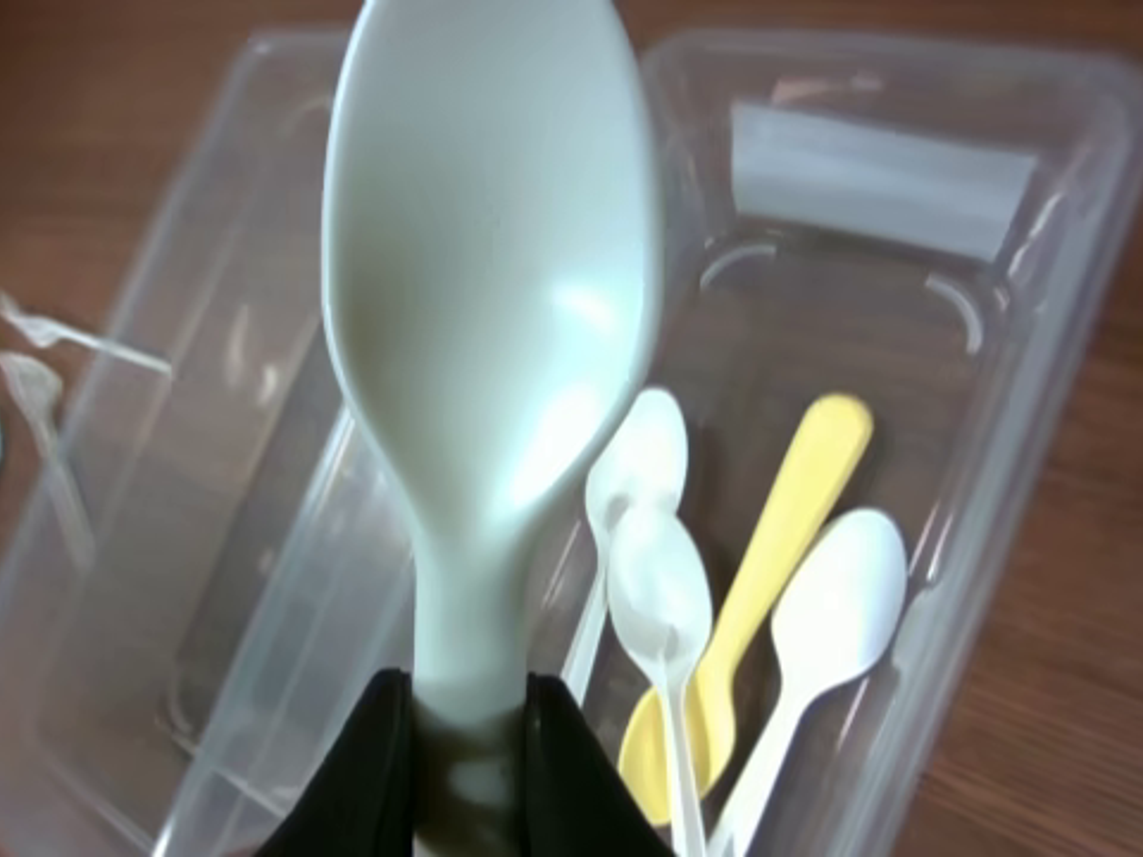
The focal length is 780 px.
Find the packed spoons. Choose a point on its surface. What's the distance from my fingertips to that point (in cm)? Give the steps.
Where the fingertips would meet: pixel (467, 709), depth ≈ 9.5 cm
Packed spoons: pixel (789, 593), depth ≈ 26.7 cm
Ahead = object depth − fingertip depth = 26.7 − 9.5 = 17.2 cm
Right of the fingertips ≈ 11.1 cm
Down from the fingertips ≈ 2.4 cm
Total distance = √(ahead² + right² + down²) = √(17.2² + 11.1² + 2.4²) = 20.6 cm
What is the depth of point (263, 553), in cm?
37.3
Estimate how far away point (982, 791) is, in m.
0.23
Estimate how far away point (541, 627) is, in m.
0.30
